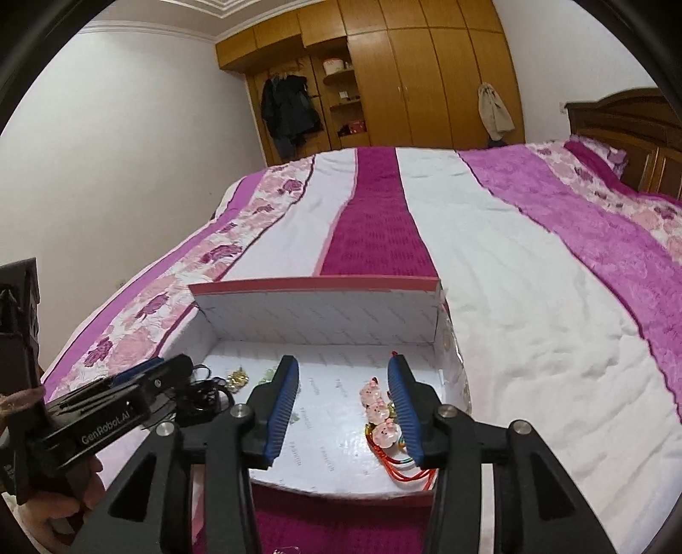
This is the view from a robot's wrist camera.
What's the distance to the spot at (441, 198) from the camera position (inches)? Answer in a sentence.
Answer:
The distance between the lens and the spot at (441, 198) is 25.2 in.
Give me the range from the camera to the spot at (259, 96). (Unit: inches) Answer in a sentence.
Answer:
The spot at (259, 96) lies at roughly 95.1 in from the camera.
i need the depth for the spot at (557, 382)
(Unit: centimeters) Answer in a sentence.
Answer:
Looking through the camera, the spot at (557, 382) is about 16.1 cm away.
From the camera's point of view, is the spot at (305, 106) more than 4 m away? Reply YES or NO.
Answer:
NO
